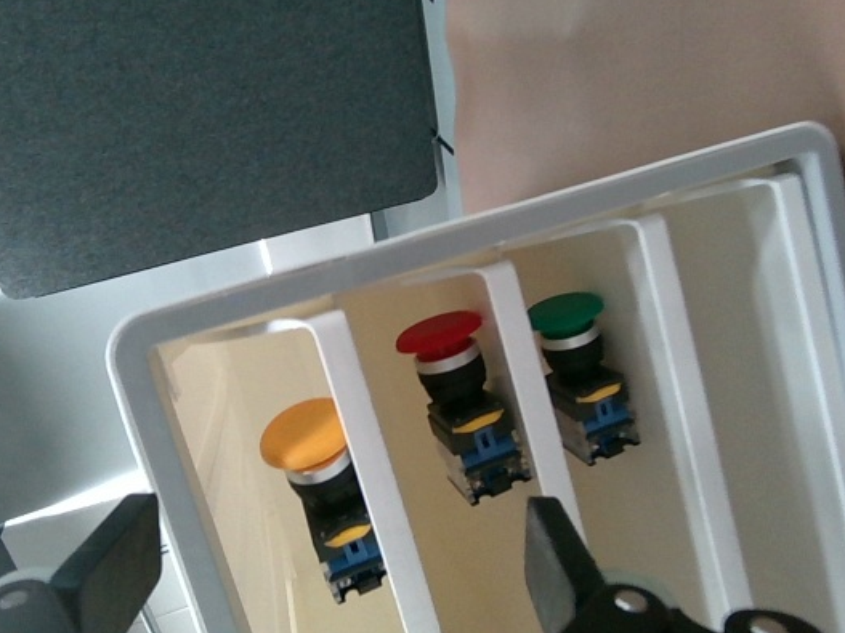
Robot self-check: advance 18 centimeters in gripper direction; still short of the red-capped button at [443, 334]? Return JSON.

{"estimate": false}

Along the direction of approach, how far does the green-capped button at [566, 311] lie ahead of the tips (cm)? Return JSON.

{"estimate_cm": 13.9}

Tell me which way, left or right, the TCP should go for the green-capped button at [566, 311]. Return JSON.

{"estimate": "right"}

What side-to-side motion aligns the claw with the red-capped button at [443, 334] (cm)? Return JSON. Positive means right.

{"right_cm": 3.6}

To point my fingers straight at the green-capped button at [566, 311], up or down in my image? Return JSON.

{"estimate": "up"}

In the wrist cam view, is the red-capped button at [443, 334] up or down from where the gripper points, and by how much (cm)? Return JSON. Count down as positive.

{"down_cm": -3.7}

